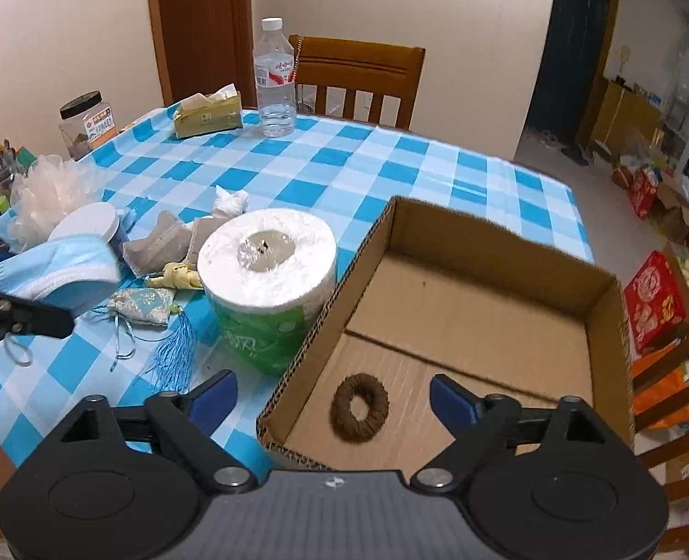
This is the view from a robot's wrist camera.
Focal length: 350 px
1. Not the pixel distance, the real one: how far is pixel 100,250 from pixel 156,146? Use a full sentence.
Taking depth into account, pixel 100,250 and pixel 156,146 are 52.3cm apart.
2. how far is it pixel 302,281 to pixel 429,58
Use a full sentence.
A straight line from pixel 302,281 to pixel 429,58 would be 192.5cm long.
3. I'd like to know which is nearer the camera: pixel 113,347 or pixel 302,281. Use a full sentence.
Measured from the camera, the closer of pixel 113,347 and pixel 302,281 is pixel 302,281.
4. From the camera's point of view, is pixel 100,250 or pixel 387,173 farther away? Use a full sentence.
Of pixel 387,173 and pixel 100,250, the one with the larger depth is pixel 387,173.
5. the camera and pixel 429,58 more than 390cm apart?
no
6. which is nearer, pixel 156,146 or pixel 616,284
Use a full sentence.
Comparing pixel 156,146 and pixel 616,284, the smaller distance from the camera belongs to pixel 616,284.
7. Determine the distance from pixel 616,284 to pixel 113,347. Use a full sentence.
The Euclidean distance from pixel 616,284 to pixel 113,347 measures 49.0cm.
